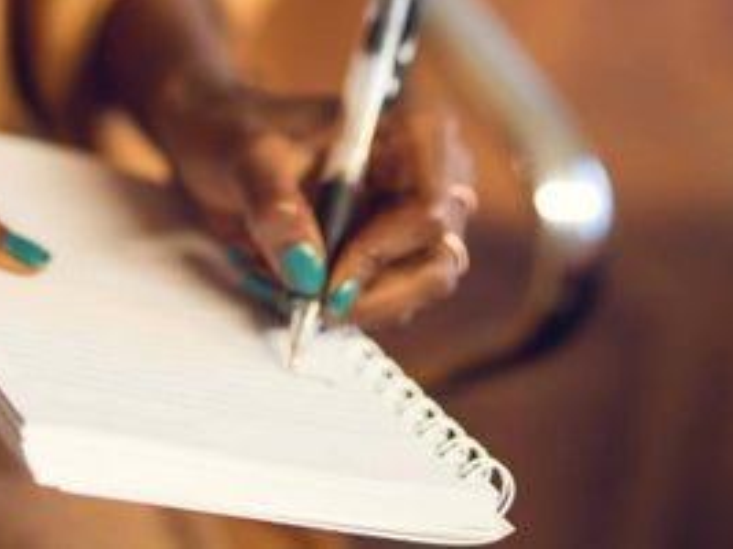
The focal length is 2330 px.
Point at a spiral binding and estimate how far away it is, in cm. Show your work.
Location: (429, 418)
Endpoints: (344, 336), (512, 500)
Span in the image = sqrt((512 - 344)**2 + (500 - 336)**2) = 235 px
Physical span ~ 6.8 cm
Depth = focal length * physical span / span in the image = 2330 * 6.8 / 235 = 67.4 cm
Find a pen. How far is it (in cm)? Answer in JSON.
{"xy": [361, 113], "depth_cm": 75.0}
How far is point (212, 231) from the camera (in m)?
0.77
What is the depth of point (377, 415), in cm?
67.2
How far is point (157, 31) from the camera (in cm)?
87.5
